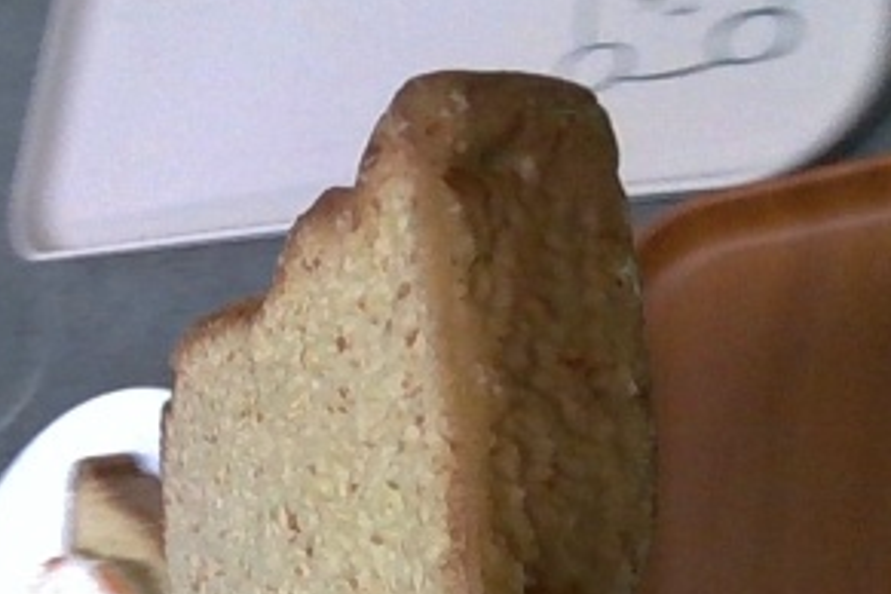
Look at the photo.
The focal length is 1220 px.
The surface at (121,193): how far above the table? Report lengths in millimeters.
0 millimeters.
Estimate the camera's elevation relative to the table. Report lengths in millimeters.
245 millimeters.
